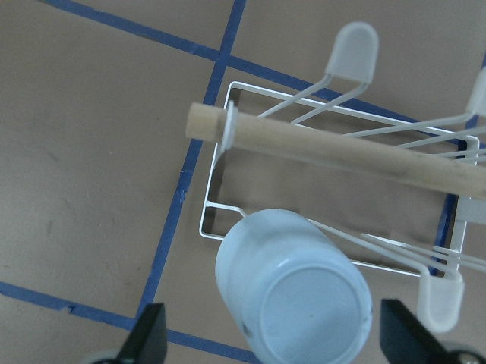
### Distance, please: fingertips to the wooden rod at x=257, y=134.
~3.2 in.

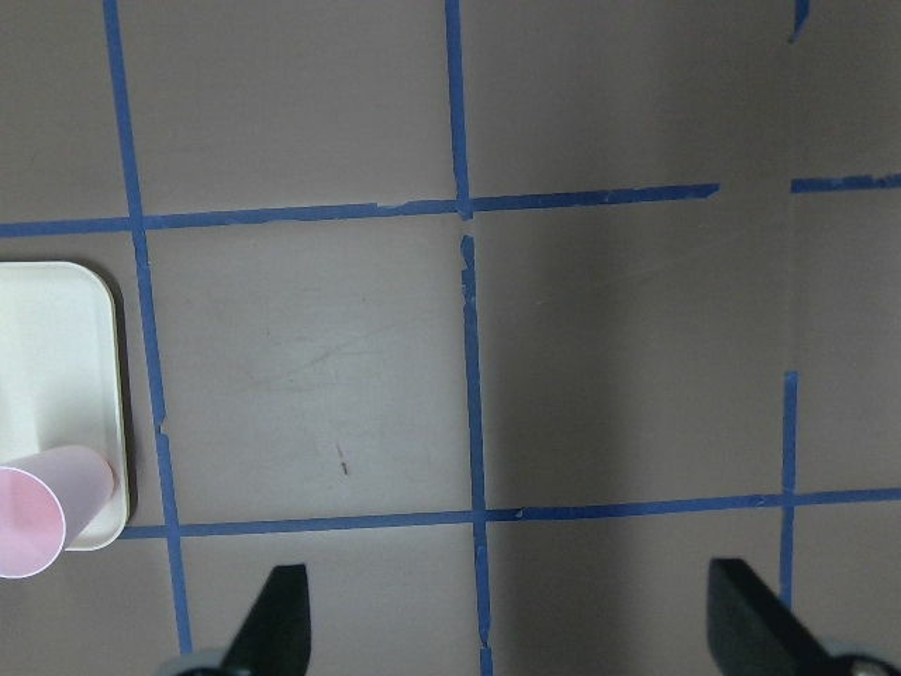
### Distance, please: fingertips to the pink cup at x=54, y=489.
~15.2 in.

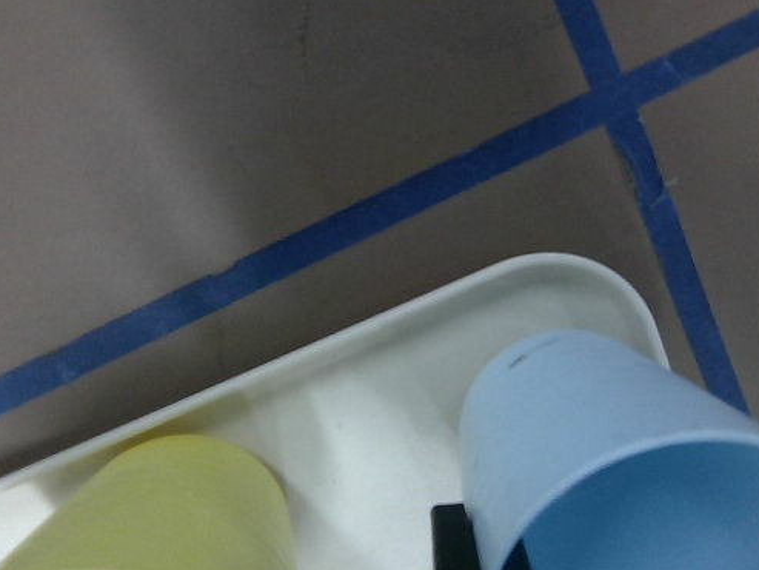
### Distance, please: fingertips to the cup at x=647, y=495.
~2.2 in.

